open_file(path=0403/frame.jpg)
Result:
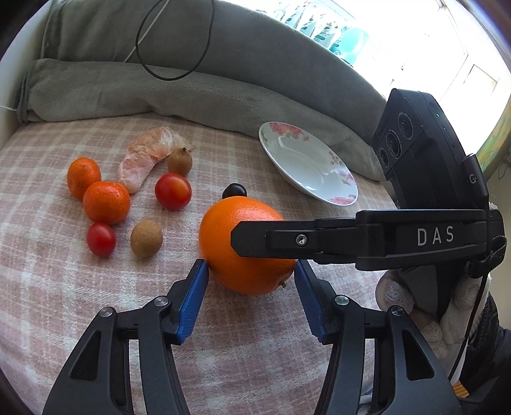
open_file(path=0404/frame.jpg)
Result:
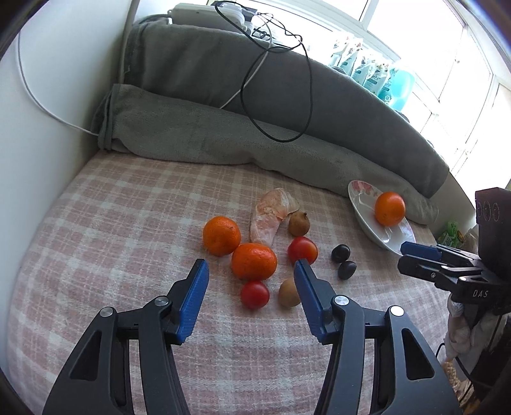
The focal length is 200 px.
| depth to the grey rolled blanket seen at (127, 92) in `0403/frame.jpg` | 18.8 centimeters |
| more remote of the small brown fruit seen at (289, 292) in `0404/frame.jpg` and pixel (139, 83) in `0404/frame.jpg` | pixel (139, 83) in `0404/frame.jpg` |
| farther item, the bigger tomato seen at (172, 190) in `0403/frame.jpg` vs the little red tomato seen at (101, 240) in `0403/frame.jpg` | the bigger tomato |
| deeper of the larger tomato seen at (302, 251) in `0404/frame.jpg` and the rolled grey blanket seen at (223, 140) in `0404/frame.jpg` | the rolled grey blanket |
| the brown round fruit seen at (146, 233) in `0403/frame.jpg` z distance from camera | 12.3 centimeters |
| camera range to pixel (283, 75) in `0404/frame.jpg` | 24.1 centimeters |
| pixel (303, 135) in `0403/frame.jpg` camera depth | 32.9 centimeters |
